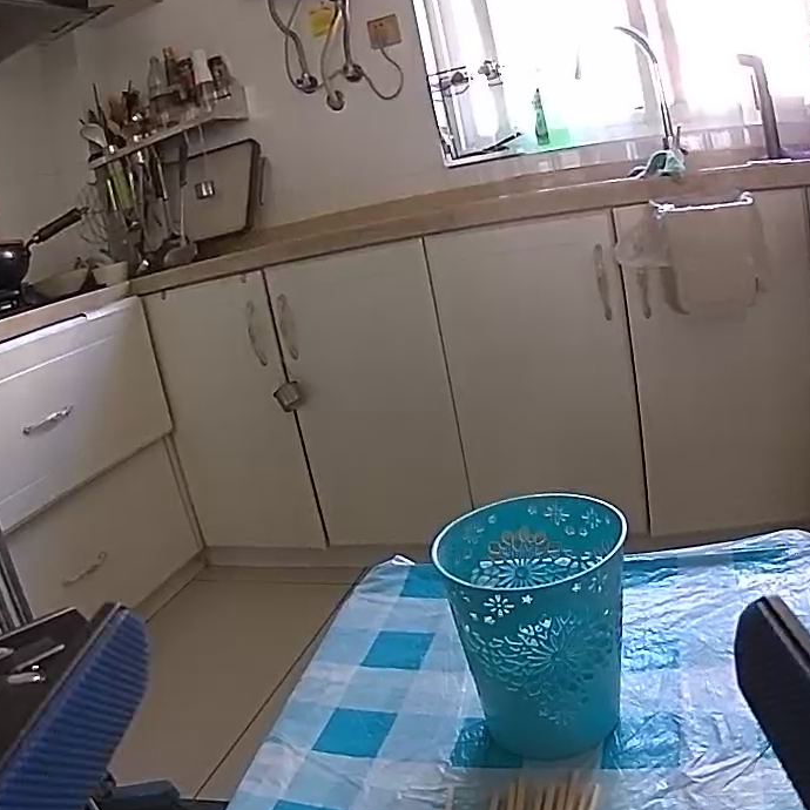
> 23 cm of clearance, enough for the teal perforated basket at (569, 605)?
yes
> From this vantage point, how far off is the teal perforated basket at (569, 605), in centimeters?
about 41.9 cm
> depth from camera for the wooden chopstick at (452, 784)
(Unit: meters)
about 0.459 m
